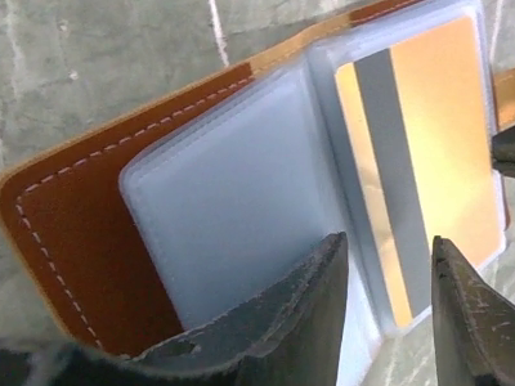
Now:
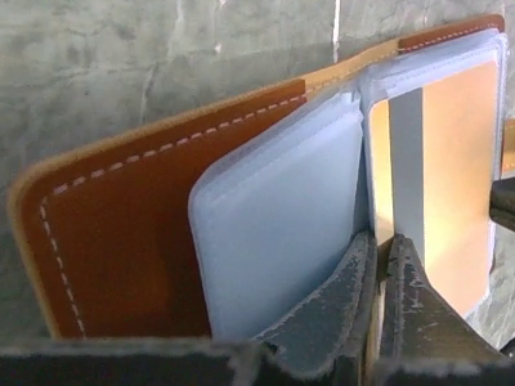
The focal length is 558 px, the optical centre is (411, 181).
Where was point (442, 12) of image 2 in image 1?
out of view
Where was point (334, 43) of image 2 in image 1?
[218, 43]
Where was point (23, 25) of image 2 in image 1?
out of view
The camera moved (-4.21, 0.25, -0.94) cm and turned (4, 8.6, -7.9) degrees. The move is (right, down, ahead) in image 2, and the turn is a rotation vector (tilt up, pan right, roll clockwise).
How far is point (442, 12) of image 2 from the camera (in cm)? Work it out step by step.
Match in image 1: out of view, so can't triangulate
Depth ≈ 16.8 cm
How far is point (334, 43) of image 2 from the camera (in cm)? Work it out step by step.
Match in image 1: (218, 43)
Lens distortion: small
Without the rotation = (218, 43) rotated by (-4, -8.6, 7.9) degrees = (143, 44)
Parallax in x = 143 - 334 = -191 px
Pixels from centre = 143 - 411 = -268 px
Depth = (focal length * move right - pixels from centre * move ahead) / parallax = (558 * (-4.21) - (-268) * (-0.94)) / (-191) = (-2349.18 - 251.92) / (-191) = -2601.1 / (-191) = 13.6 cm
